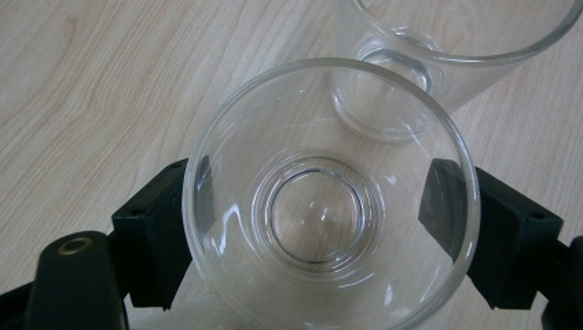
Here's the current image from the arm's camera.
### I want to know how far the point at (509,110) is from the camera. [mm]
164

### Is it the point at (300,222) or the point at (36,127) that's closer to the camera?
point at (300,222)

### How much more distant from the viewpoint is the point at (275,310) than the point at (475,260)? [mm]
52

